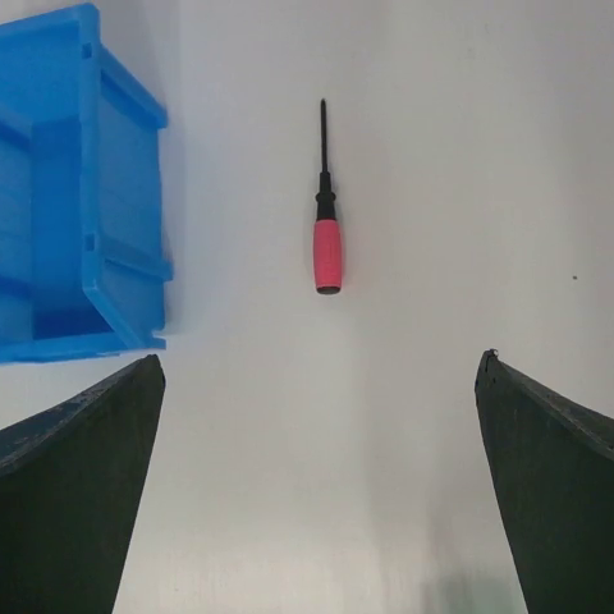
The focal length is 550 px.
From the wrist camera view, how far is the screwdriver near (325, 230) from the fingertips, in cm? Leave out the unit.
27.8
